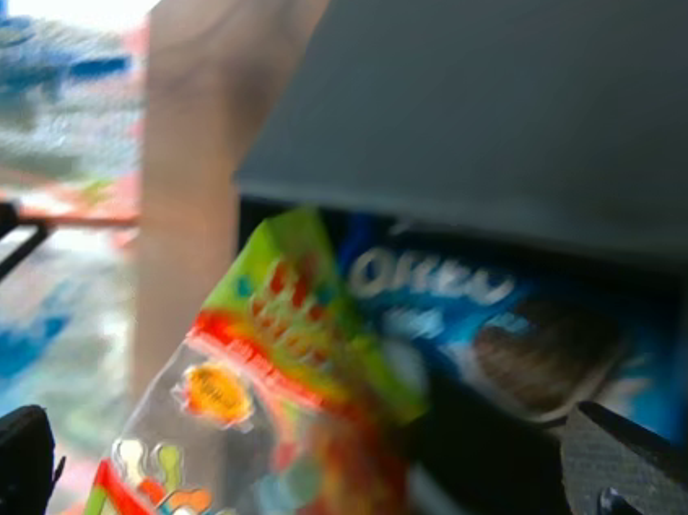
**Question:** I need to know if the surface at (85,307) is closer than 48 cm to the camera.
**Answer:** nope

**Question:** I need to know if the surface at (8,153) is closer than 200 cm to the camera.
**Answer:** yep

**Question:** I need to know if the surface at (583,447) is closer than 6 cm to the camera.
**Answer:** nope

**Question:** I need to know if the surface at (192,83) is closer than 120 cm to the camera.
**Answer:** yep

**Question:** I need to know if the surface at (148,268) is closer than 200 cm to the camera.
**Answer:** yep

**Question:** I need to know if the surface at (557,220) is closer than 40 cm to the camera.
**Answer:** yep

